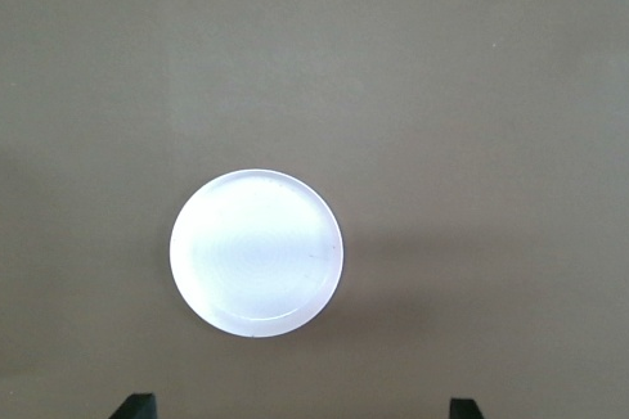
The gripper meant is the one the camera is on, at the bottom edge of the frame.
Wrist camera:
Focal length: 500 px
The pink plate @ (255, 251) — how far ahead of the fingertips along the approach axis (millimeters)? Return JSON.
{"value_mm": 392}

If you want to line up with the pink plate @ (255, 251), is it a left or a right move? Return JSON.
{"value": "left"}

